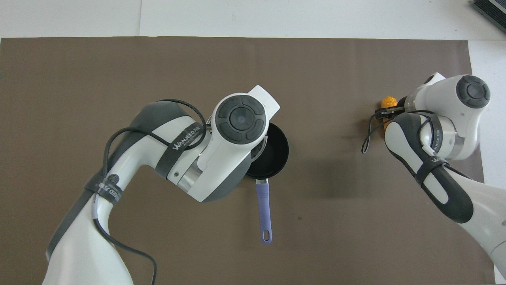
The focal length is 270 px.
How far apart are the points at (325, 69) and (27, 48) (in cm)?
102.3
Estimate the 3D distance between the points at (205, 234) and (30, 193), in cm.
56.5
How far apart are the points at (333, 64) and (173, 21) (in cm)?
57.3
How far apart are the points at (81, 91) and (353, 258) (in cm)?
102.5
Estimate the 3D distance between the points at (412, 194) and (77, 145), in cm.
107.7
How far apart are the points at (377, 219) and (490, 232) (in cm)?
44.6
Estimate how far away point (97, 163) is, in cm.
85.7
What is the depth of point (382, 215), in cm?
85.5
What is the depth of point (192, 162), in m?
0.384
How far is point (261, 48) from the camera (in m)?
0.928
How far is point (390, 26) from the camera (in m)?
0.945
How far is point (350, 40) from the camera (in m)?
0.932
